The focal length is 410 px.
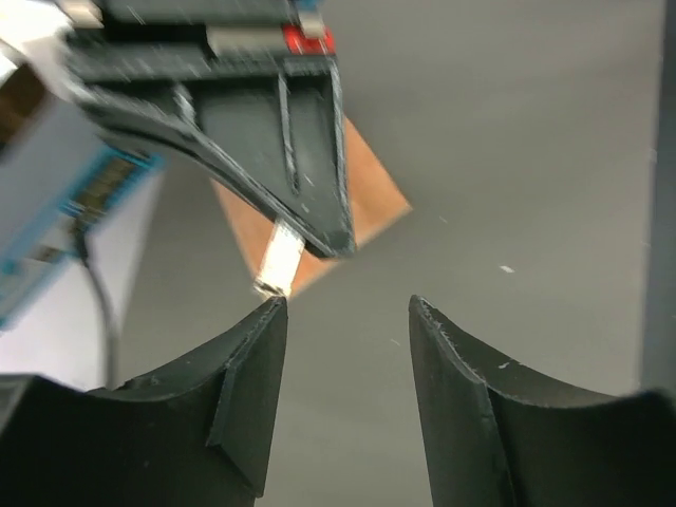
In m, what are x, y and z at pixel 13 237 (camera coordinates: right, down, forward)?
(-0.248, -0.013, 0.306)

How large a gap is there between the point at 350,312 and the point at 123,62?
1.274 feet

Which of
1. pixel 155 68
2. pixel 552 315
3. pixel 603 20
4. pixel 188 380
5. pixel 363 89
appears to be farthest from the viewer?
pixel 363 89

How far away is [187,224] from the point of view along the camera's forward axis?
2.162 feet

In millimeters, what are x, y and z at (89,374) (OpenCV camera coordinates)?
(-399, 189, 641)

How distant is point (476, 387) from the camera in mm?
75

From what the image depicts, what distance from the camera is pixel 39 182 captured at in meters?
0.305

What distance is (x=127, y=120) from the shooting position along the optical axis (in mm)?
158

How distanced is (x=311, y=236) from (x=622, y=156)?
1.254 ft

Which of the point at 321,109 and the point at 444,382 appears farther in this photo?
the point at 321,109

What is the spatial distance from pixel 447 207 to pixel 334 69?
0.330 meters

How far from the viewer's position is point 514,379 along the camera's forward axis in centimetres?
7.9

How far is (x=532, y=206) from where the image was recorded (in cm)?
43.4

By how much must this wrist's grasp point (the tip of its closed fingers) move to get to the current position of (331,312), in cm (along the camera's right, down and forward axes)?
(-1.6, 5.2, 35.9)

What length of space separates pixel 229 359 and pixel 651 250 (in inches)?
16.79

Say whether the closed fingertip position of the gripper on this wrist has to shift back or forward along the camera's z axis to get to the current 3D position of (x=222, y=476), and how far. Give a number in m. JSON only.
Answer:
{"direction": "back", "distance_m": 0.071}

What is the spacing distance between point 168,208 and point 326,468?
0.476 m

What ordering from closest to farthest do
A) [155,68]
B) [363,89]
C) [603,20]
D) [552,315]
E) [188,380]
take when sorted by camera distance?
[188,380] → [155,68] → [552,315] → [603,20] → [363,89]

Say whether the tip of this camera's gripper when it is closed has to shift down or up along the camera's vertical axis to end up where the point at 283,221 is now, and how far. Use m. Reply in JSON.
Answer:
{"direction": "up", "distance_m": 0.034}

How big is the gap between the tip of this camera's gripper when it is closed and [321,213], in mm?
50

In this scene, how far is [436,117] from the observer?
50.8cm

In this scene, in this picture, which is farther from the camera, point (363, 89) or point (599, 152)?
point (363, 89)

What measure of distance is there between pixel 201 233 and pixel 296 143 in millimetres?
503

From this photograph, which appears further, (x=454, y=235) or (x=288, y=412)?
(x=288, y=412)

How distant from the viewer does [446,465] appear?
8.9cm

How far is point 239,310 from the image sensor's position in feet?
1.877

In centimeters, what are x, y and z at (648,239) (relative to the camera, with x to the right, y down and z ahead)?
(28.6, -1.4, 38.3)
